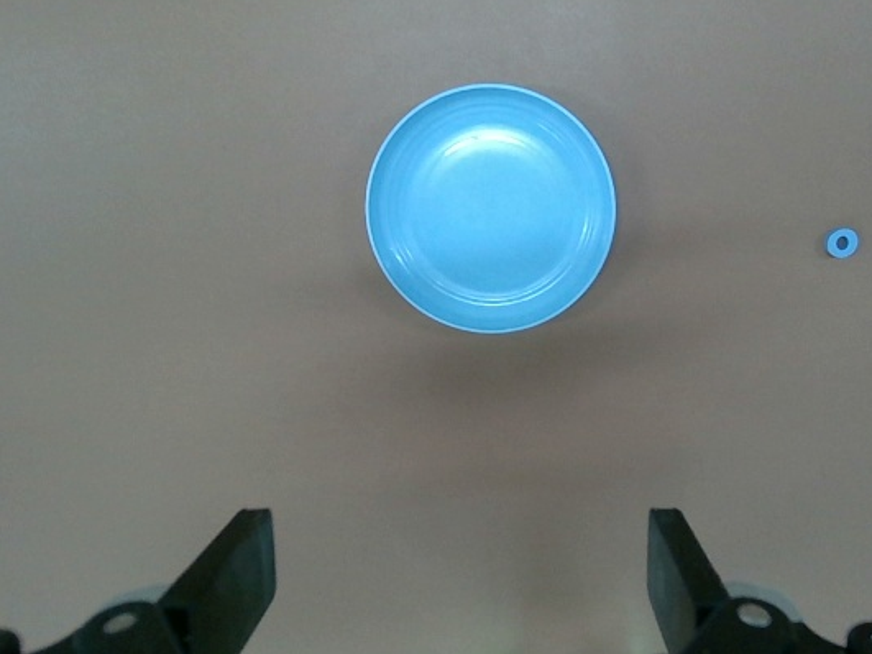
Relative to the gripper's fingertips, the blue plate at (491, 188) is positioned 1 mm to the right, 106 mm up and 360 mm forward.
